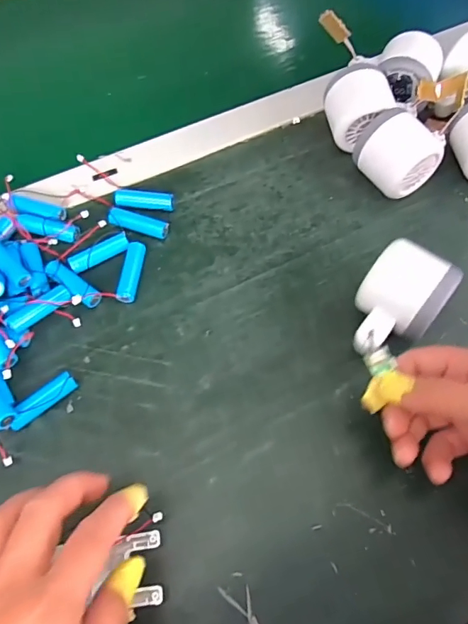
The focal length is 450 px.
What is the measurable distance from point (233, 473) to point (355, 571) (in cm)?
9.5

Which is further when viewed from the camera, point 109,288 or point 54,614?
point 109,288

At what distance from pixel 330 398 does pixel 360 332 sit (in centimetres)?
5.2

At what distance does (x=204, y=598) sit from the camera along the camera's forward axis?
273 mm

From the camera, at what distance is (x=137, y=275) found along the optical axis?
36.8 centimetres

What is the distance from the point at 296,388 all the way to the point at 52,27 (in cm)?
52.9

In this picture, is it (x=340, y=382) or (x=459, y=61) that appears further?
(x=459, y=61)

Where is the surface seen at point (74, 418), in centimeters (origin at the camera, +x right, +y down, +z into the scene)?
(-11.4, 7.6, 32.6)

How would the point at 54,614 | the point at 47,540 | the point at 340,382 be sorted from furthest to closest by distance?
1. the point at 340,382
2. the point at 47,540
3. the point at 54,614

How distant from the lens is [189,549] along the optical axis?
285mm

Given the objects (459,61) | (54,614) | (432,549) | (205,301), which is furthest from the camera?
(459,61)

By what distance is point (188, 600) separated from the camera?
272 millimetres

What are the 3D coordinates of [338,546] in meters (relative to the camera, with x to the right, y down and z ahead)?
(0.066, 0.148, 0.283)

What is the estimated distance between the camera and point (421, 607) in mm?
267

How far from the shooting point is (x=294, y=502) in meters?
0.296

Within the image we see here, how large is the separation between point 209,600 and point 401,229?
31.6cm

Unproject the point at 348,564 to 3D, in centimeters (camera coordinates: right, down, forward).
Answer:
(7.1, 15.7, 27.9)

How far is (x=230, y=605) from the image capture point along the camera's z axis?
27.0cm

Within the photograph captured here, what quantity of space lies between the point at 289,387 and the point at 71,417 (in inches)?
6.24

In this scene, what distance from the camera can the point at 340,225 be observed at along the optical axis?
0.397m

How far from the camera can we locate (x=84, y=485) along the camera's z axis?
25.8cm

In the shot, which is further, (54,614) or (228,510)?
(228,510)

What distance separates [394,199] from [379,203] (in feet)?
0.044
